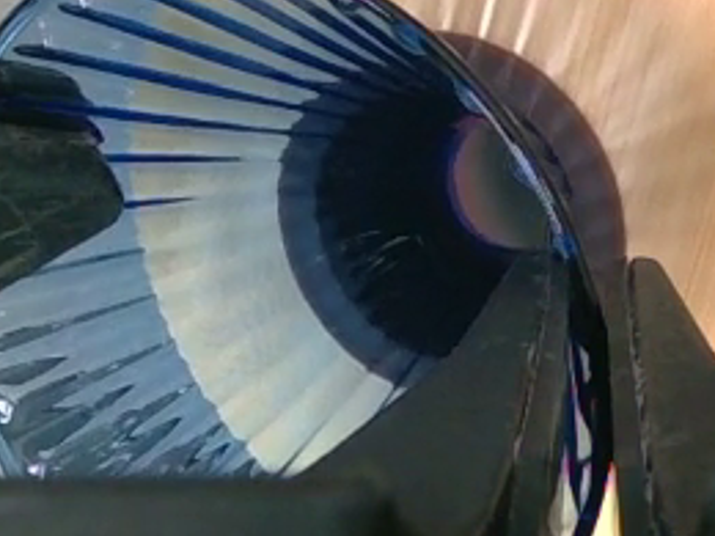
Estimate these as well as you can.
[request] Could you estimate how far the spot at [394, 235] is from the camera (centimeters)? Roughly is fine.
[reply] 20
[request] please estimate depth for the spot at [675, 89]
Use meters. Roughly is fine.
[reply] 0.16
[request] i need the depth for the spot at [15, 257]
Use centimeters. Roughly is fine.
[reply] 16
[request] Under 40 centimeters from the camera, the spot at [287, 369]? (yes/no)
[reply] yes
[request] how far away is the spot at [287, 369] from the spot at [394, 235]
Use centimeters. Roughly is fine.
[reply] 3
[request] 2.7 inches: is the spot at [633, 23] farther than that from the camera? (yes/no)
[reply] yes
